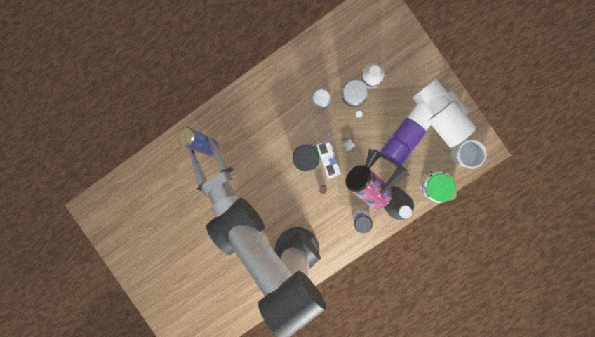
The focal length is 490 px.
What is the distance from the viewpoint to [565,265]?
2.273 m

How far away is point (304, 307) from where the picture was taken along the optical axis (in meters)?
1.050

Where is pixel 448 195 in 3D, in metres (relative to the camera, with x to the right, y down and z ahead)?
(0.425, 0.076, 1.389)

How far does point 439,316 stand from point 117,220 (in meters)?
1.558

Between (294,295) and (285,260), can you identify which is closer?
(294,295)

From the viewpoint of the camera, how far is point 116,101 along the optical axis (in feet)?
7.888

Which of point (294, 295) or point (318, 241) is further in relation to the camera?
point (318, 241)

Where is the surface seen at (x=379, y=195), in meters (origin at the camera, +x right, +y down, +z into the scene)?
(0.190, 0.062, 1.132)

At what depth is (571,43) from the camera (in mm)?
2216

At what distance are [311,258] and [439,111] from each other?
0.563 meters

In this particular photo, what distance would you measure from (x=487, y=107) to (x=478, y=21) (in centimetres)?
39.2

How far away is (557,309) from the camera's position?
2.288 meters

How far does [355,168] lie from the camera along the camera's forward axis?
111.8cm

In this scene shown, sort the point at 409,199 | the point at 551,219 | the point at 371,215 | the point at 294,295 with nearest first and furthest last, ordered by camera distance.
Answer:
the point at 294,295, the point at 409,199, the point at 371,215, the point at 551,219

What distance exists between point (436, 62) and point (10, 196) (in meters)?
2.165

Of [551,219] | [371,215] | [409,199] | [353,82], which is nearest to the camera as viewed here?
[409,199]

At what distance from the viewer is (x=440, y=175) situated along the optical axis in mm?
1388

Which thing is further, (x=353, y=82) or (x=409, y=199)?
(x=353, y=82)

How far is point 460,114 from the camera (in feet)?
3.408

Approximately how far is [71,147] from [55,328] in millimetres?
922

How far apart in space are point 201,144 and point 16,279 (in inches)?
68.68

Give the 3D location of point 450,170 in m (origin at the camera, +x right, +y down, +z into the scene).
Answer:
(0.463, 0.005, 1.487)

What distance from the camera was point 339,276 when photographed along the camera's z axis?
236.3 centimetres
